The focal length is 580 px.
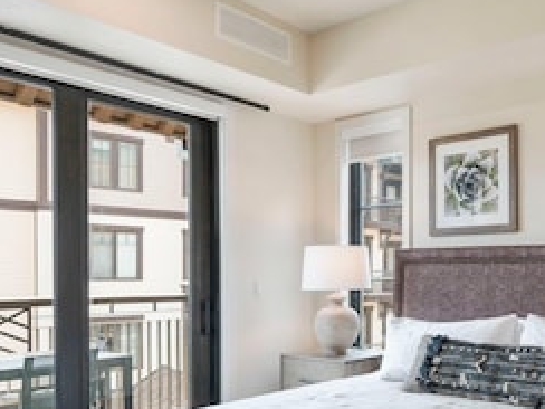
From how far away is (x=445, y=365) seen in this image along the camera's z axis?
2.63 meters

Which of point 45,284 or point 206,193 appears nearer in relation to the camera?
point 45,284

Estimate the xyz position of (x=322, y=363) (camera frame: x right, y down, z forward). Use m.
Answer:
(0.35, 1.05, 3.79)

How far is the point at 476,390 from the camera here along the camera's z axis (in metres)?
2.43

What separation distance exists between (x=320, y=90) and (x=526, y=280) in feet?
5.94

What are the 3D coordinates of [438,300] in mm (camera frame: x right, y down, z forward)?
(1052, 604, 3492)

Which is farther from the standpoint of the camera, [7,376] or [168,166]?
[168,166]

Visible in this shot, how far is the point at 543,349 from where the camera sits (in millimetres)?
2355

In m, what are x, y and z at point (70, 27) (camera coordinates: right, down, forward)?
(-0.89, -0.81, 3.24)

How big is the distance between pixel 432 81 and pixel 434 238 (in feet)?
3.27

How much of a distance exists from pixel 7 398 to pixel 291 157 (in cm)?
233

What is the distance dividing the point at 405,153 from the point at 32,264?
7.53ft

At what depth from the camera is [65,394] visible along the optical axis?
3456 mm

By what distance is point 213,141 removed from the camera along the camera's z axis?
4.23 meters

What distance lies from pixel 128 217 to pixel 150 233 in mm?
170

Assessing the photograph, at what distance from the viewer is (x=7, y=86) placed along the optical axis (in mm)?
3554

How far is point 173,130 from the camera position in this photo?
4.13m

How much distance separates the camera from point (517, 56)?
120 inches

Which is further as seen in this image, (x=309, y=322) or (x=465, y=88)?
(x=309, y=322)

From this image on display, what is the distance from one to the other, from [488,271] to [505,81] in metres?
1.18

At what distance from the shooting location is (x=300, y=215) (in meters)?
4.55
